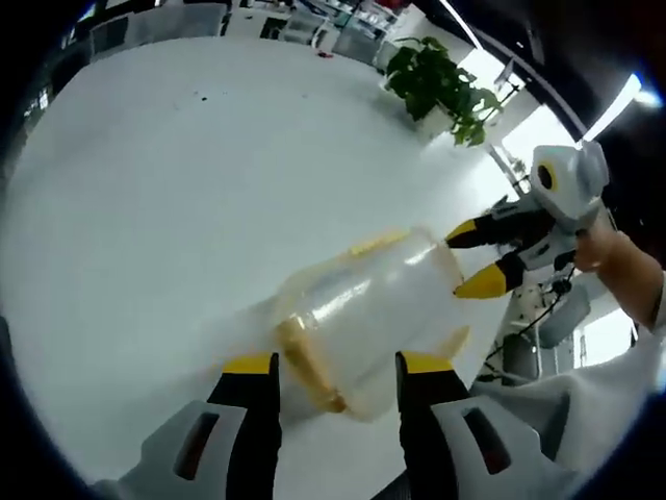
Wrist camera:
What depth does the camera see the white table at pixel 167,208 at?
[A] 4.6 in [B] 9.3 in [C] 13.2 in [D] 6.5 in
[D]
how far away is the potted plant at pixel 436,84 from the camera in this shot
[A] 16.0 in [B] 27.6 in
[A]
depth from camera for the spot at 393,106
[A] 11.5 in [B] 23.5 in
[B]
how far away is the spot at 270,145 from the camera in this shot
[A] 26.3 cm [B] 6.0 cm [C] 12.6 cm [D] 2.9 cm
[A]
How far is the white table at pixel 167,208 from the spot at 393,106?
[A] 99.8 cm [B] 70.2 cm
[B]
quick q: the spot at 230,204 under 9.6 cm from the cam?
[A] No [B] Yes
[A]
